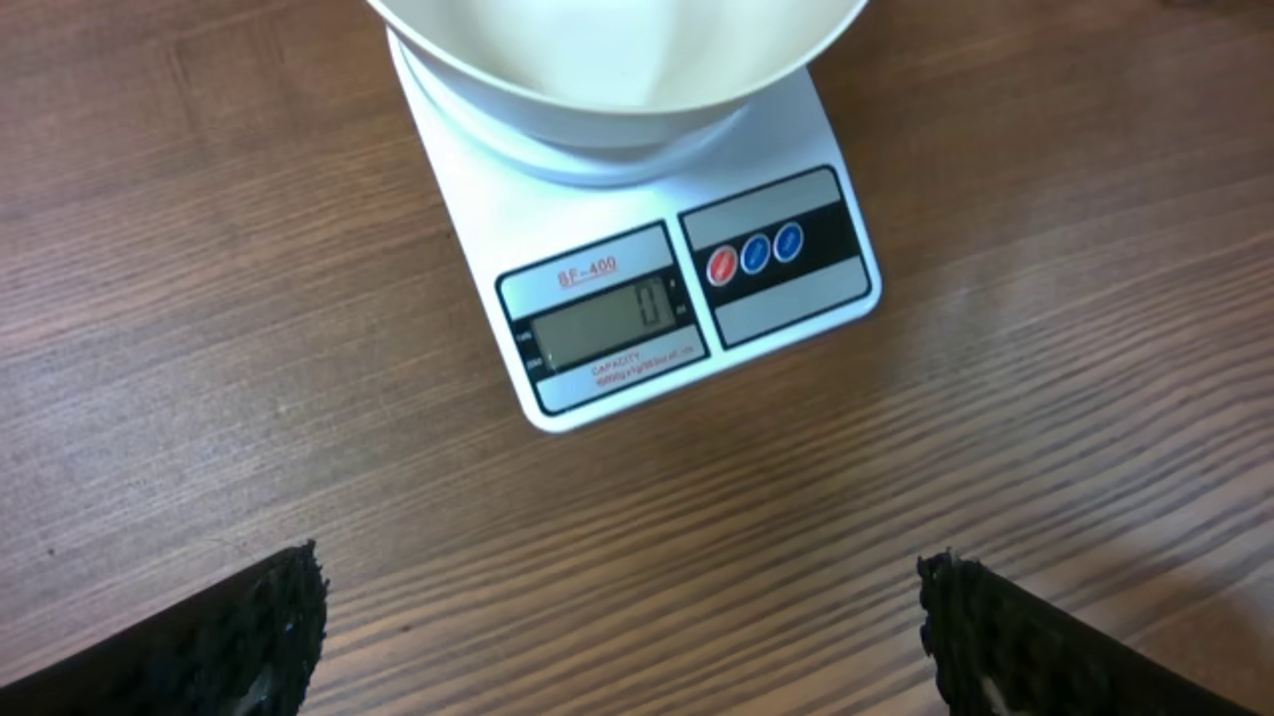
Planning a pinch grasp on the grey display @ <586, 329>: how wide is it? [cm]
1.9 centimeters
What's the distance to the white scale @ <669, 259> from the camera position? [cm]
24.4 centimeters
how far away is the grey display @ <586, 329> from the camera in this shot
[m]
0.239 meters
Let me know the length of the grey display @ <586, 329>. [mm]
51 millimeters
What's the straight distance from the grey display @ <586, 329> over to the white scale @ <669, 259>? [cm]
4.1 centimeters
